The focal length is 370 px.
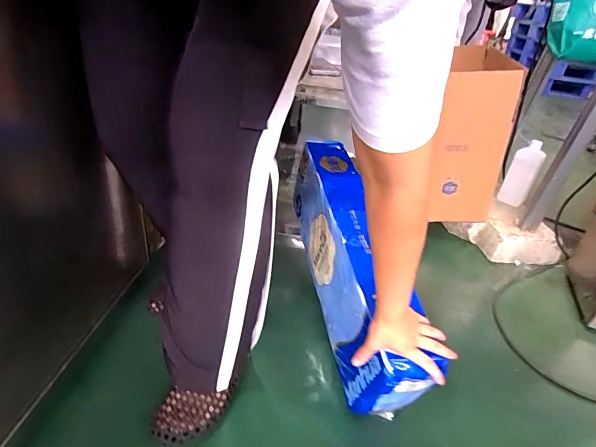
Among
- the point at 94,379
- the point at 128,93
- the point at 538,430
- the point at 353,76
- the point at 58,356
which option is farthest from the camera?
the point at 538,430

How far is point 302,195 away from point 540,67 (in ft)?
3.118

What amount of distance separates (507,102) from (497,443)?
82.2 cm

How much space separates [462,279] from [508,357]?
0.300m

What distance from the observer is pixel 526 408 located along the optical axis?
2.562 ft

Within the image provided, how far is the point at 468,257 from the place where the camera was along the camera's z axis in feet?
3.961

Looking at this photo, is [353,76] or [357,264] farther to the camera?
[357,264]

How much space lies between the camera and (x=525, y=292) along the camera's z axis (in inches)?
42.61

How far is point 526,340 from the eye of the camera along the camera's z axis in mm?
933

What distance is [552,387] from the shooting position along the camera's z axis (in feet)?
2.658

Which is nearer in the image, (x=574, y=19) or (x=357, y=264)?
(x=357, y=264)

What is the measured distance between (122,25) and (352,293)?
0.547m

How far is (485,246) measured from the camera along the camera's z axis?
1.169m

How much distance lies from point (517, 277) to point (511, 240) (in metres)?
0.114

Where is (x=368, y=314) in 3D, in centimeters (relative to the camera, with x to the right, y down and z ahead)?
(11.9, 15.3, 62.5)

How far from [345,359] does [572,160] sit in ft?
2.646

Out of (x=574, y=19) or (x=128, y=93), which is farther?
(x=574, y=19)

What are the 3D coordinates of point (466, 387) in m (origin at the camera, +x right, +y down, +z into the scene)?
(0.386, 0.375, 0.850)

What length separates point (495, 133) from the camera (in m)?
1.042

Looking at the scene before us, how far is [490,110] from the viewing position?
1.038m

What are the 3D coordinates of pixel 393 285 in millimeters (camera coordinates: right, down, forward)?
(115, 75, 449)

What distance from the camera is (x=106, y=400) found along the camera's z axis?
26.01 inches

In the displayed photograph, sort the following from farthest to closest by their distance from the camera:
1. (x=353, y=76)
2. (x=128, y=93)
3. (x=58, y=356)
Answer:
1. (x=58, y=356)
2. (x=128, y=93)
3. (x=353, y=76)
